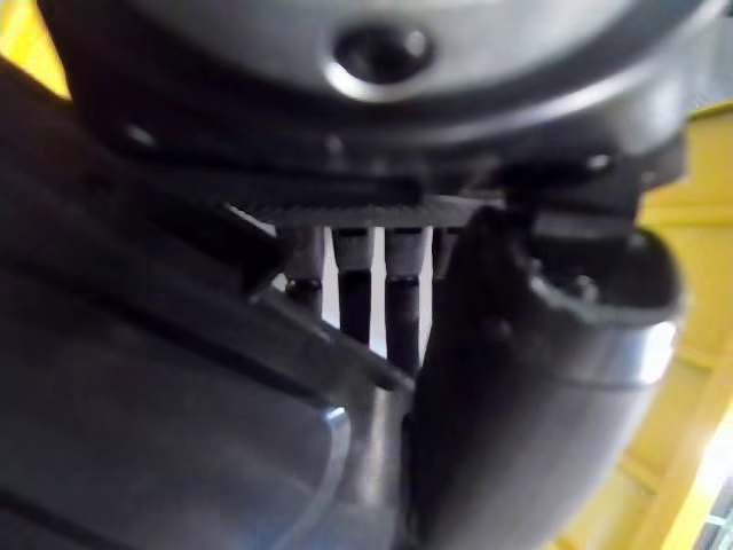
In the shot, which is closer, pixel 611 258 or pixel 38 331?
pixel 611 258

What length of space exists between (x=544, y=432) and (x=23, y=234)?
0.102m

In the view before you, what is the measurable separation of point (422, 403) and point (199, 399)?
5.3 centimetres

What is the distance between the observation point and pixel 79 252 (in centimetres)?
7.0

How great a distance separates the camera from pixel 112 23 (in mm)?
41

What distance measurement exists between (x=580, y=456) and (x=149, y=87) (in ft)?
0.268

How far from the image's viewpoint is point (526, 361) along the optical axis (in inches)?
1.88

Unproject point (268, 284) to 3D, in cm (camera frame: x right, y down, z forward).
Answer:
(-2.8, -0.2, 8.3)

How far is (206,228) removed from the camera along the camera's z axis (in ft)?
0.244

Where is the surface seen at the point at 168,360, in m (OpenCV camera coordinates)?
(-0.049, 0.015, 0.078)

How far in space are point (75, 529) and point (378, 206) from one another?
0.105m

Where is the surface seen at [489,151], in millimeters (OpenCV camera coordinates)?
(16, -21, 50)

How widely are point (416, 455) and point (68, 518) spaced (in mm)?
85

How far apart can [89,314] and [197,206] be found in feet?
0.109

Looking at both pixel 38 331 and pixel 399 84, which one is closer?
pixel 399 84

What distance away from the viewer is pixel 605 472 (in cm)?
5.3

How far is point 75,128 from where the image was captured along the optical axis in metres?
0.067

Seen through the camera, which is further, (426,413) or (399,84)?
(426,413)

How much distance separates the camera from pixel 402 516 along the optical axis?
7.8cm

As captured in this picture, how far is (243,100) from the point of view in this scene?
0.047 meters

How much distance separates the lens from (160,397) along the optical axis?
79mm
